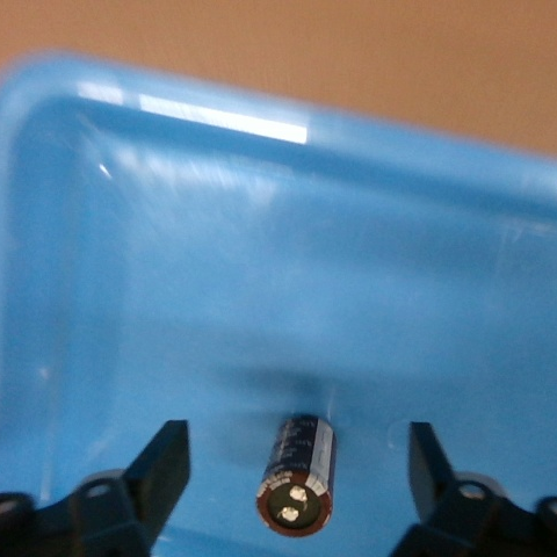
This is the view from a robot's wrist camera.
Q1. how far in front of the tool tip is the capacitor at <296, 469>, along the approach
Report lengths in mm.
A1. 7 mm.

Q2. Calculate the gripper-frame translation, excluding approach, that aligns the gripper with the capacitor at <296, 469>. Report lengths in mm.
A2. Left: 1 mm; down: 10 mm.

